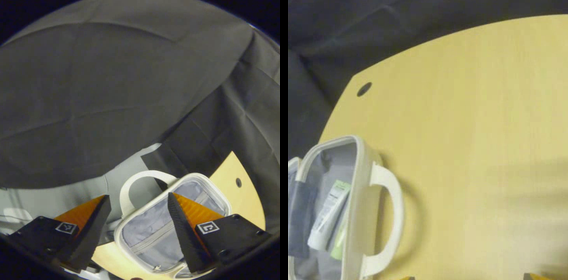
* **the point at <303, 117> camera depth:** 851mm
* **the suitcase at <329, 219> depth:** 325mm
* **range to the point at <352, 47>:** 706mm
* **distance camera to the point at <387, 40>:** 664mm
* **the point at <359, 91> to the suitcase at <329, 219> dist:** 372mm
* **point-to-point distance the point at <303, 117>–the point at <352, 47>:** 393mm
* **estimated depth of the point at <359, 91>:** 551mm
